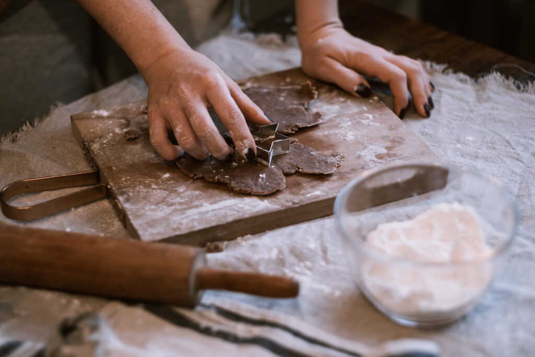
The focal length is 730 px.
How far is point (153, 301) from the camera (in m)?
0.613
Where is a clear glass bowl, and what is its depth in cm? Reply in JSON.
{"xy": [413, 277], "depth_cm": 56.3}
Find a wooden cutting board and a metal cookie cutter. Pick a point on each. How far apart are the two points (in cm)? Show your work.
Wooden cutting board: pixel (221, 207), depth: about 69.1 cm
Metal cookie cutter: pixel (265, 142), depth: about 75.3 cm
Difference across the image: about 7.7 cm
Depth difference = 75.3 - 69.1 = 6.2 cm
Straight-line distance = sqrt(difference across the image^2 + depth difference^2) = sqrt(7.7^2 + 6.2^2) = 9.9 cm
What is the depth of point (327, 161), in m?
0.739
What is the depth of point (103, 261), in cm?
59.8
